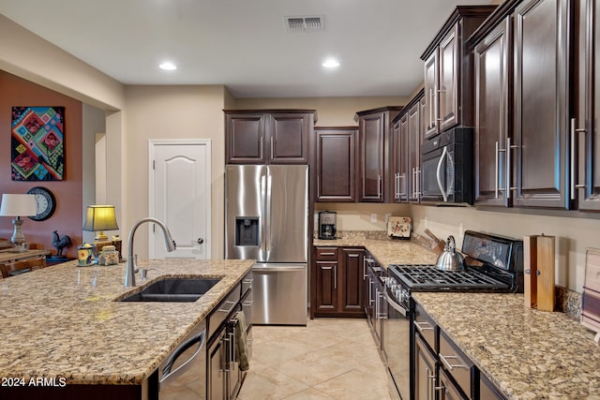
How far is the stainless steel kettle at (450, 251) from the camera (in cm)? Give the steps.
Opposite edges: (450, 235), (450, 271)
Physical size ≈ 25.2 cm
Size in the image = 271 − 235 = 36 px
Focal length ≈ 360 px
Distance from the camera = focal length × physical size ÷ size in the image = 360 × 25.2 ÷ 36 = 252.0 cm
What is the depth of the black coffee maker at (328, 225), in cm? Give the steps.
Opposite edges: (327, 210), (326, 239)
Physical size ≈ 36.8 cm
Size in the image = √((327 − 326)² + (239 − 210)²) = 29 px
Distance from the camera = focal length × physical size ÷ size in the image = 360 × 36.8 ÷ 29 = 456.8 cm
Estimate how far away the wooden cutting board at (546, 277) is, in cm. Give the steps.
Opposite edges: (545, 235), (545, 311)
Physical size ≈ 35.4 cm
Size in the image = 311 − 235 = 76 px
Distance from the camera = focal length × physical size ÷ size in the image = 360 × 35.4 ÷ 76 = 167.7 cm
